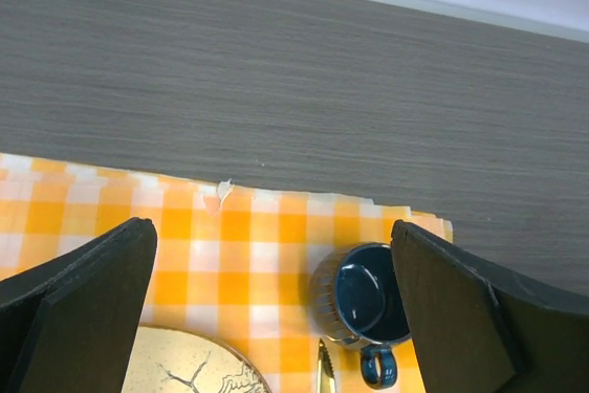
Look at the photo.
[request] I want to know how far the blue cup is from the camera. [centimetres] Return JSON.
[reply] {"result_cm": 35.2}
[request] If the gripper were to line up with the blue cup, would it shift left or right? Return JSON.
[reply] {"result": "right"}
